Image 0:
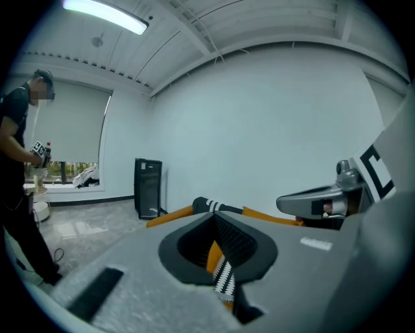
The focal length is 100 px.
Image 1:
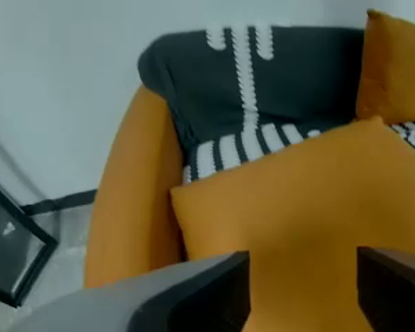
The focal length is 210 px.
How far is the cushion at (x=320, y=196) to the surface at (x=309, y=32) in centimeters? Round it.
around 50 centimetres
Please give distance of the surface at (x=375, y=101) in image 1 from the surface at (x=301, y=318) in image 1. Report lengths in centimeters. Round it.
around 59 centimetres
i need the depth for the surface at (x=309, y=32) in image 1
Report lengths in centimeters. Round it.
around 49 centimetres
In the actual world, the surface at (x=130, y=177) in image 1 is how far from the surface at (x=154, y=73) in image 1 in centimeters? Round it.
around 31 centimetres
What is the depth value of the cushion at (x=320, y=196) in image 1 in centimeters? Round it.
around 30 centimetres
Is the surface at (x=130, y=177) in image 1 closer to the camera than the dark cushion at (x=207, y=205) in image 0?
yes
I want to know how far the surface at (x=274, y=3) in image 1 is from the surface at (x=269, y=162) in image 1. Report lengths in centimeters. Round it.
around 47 centimetres
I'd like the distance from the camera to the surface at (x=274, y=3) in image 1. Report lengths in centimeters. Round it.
around 48 centimetres
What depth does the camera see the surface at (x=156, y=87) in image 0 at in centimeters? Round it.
around 184 centimetres
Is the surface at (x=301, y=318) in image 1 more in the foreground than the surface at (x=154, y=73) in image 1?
yes
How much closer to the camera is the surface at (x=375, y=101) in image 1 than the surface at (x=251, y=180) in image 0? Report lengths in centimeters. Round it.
42 centimetres
